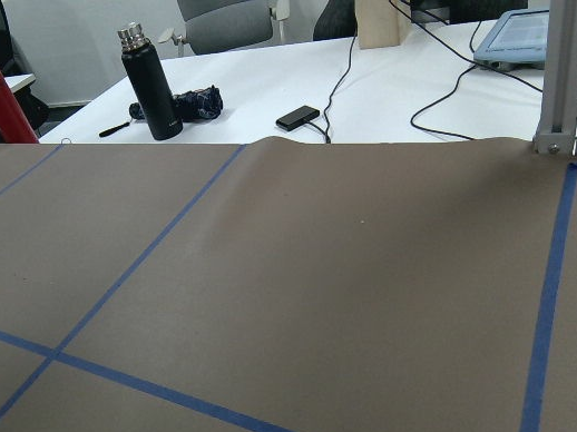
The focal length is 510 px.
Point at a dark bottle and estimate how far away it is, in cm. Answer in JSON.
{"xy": [140, 58], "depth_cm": 99.5}
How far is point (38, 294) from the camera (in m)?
0.596
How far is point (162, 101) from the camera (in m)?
1.056
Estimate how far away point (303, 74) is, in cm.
116.1
